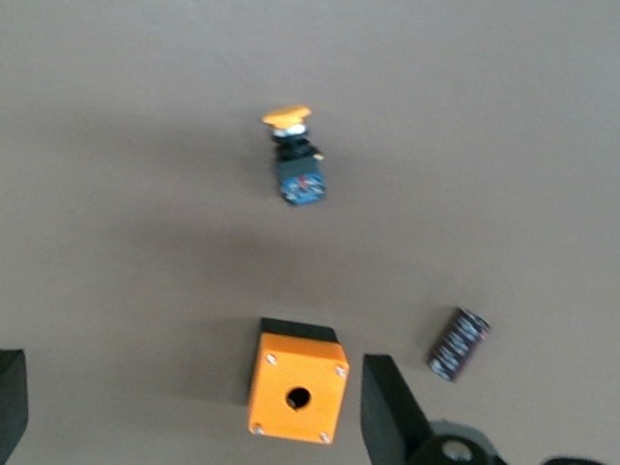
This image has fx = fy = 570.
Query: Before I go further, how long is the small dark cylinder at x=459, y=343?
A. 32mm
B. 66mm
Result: B
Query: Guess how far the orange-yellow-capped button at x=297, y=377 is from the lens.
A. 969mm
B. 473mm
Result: B
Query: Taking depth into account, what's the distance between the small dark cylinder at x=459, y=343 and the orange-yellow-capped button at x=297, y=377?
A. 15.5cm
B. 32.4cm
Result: A
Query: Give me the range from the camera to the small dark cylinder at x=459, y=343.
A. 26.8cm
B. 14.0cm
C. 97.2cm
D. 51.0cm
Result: D
